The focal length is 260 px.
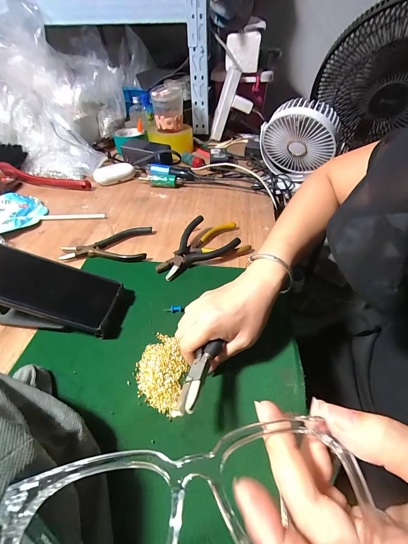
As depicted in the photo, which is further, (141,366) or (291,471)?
(141,366)

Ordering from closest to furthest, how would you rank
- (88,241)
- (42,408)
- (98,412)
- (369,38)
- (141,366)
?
(42,408)
(98,412)
(141,366)
(88,241)
(369,38)

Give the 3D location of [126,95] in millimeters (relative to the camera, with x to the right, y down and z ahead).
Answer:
(-237, -540, 786)

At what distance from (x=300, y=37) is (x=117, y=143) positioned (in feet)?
2.924

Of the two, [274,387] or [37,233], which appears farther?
[37,233]

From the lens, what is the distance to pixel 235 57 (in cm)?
71.5

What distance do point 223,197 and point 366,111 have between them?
510mm

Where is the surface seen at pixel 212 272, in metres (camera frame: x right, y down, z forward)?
(0.013, 0.000, 0.384)

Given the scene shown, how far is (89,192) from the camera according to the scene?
56.4 cm

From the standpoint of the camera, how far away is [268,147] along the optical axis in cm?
53.2

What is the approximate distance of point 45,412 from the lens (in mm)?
211

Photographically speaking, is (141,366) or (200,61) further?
(200,61)

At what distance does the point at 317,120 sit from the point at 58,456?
1.880ft

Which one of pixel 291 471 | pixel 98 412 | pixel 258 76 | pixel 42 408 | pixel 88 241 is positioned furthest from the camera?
pixel 258 76

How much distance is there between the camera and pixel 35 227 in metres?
0.470

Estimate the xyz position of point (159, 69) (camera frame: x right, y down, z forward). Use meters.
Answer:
(-0.139, -0.629, 0.796)

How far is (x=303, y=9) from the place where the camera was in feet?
3.072

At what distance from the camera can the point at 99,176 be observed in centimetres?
57.6

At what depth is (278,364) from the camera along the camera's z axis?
27.8 cm

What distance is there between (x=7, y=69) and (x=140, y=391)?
0.873 m

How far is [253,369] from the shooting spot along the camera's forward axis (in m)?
0.278

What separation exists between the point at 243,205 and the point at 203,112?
420mm

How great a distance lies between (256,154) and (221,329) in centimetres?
58.5
